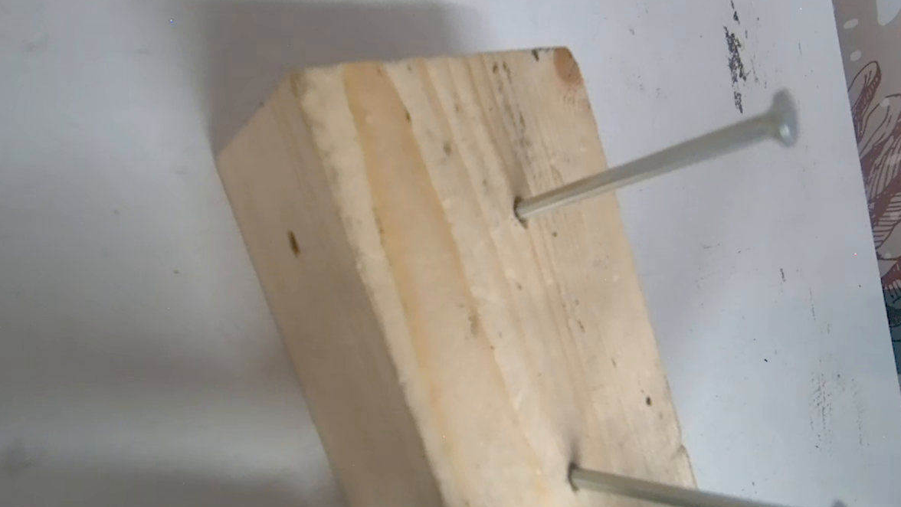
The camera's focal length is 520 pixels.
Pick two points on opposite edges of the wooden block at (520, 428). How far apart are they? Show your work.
Real span ~ 8.3 cm
Edge pixels: (338, 480), (667, 388)
Span in pixels = sqrt((667 - 338)**2 + (480 - 388)**2) = 342 px
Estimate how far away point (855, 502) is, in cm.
37.0
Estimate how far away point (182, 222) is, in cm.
10.1
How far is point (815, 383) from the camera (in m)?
0.343
